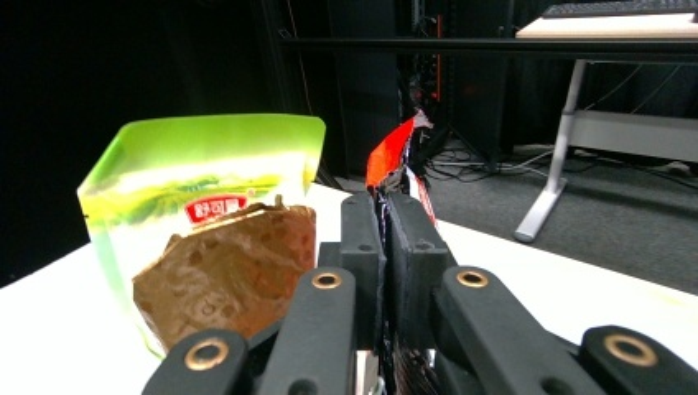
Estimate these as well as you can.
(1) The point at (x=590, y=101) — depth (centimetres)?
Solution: 155.9 cm, roughly.
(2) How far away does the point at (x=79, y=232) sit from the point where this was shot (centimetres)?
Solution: That's 109.9 cm.
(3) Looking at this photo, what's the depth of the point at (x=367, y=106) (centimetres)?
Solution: About 159.7 cm from the camera.
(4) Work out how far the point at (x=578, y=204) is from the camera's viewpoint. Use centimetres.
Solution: Around 153.1 cm.
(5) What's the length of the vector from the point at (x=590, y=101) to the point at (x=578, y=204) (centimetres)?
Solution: Roughly 46.1 cm.
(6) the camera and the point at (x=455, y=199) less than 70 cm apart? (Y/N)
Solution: N
